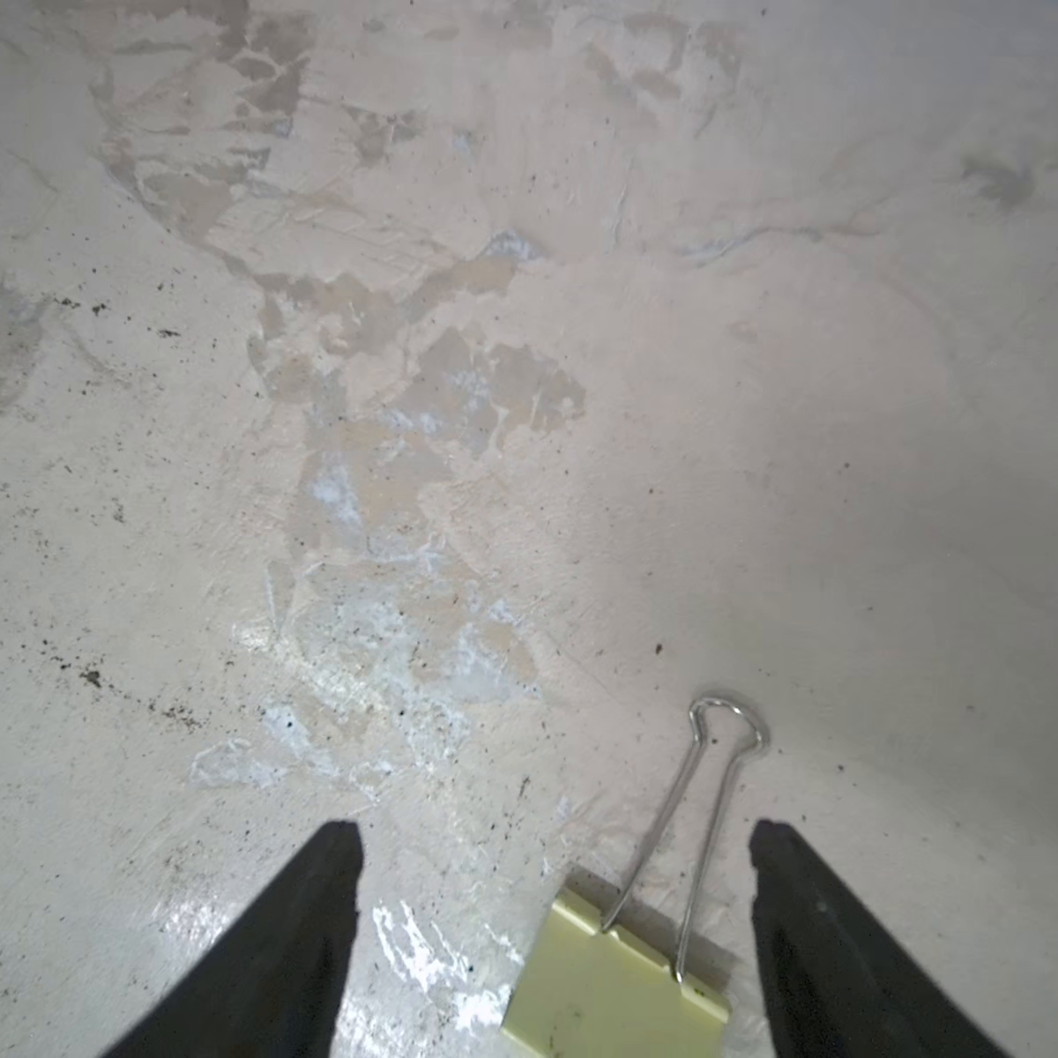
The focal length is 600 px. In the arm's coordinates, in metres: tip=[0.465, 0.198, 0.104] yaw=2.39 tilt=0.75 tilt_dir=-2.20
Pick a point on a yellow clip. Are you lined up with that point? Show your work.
Yellow clip: pixel (618, 989)
Spot straight below the gripper: (591, 793)
Error right in the picture ~ 0.008 m
Error up in the picture ~ -0.048 m
Picture right, in the arm's axes = (cos(yaw), sin(yaw)) = (cos(2.39), sin(2.39)) = (-0.731, 0.683)
Picture up, in the arm's axes = (-sin(yaw), cos(yaw)) = (-0.683, -0.731)
Move = error right * picture right + error up * picture up = 0.008 * (-0.731, 0.683) + (-0.048) * (-0.683, -0.731) = (0.027, 0.041) m
New position = tip + move = (0.465, 0.198) + (0.027, 0.041) = (0.492, 0.239) m
Length of the move = sqrt(0.027**2 + 0.041**2) = 0.049 m
Lined up (within 0.02 m)? 0.049 >= 0.02, so no
